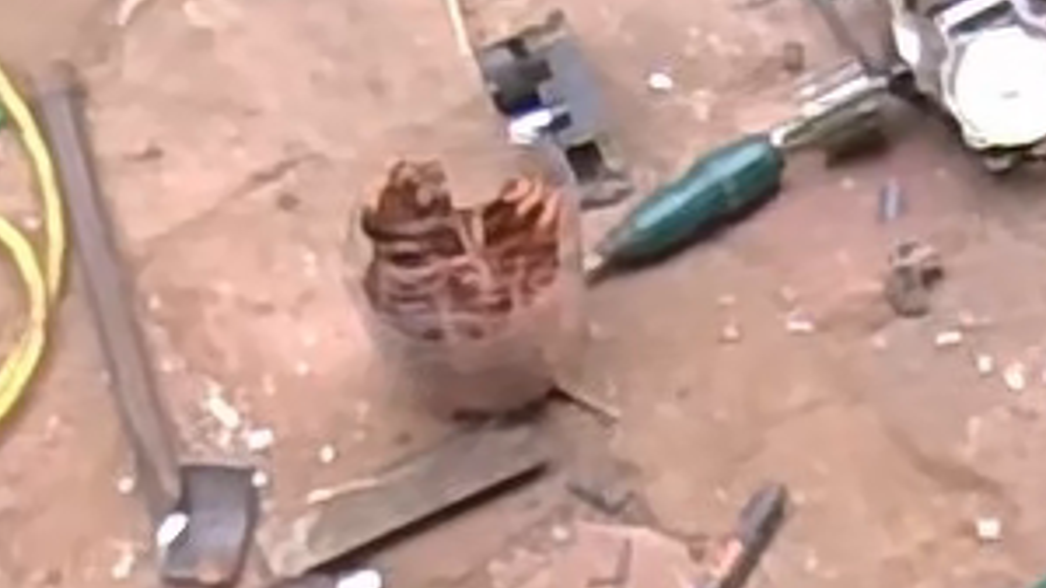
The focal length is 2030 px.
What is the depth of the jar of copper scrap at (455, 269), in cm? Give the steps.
Edges: (442, 164), (444, 417)
True size ≈ 11.4 cm
Size in pixels = √((444 - 442)² + (417 - 164)²) = 253 px
Depth = focal length · true size / size in pixels = 2030 · 11.4 / 253 = 91.5 cm
